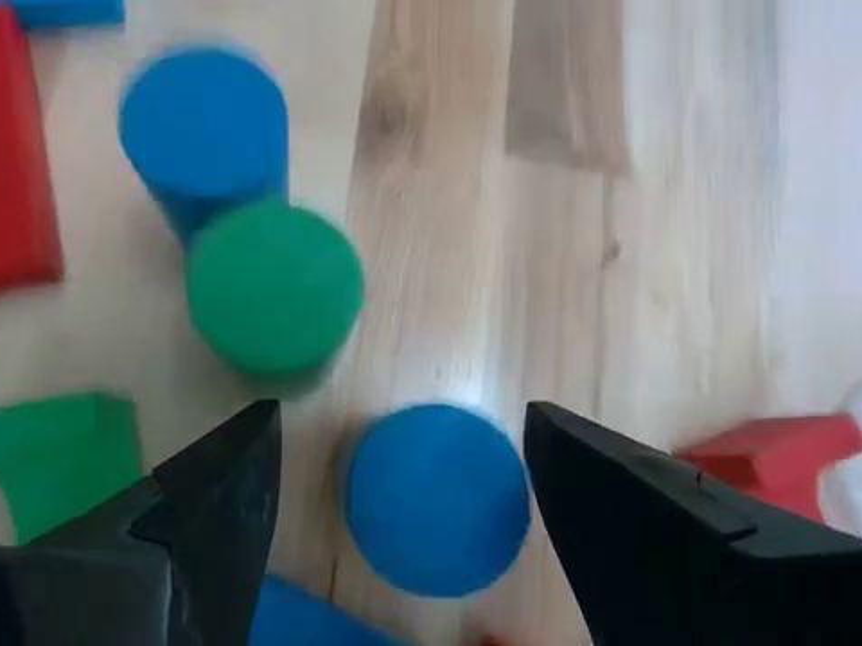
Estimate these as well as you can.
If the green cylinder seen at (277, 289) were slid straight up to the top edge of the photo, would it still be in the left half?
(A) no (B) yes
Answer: (B) yes
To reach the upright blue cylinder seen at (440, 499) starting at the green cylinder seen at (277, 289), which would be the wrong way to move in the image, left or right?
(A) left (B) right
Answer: (A) left
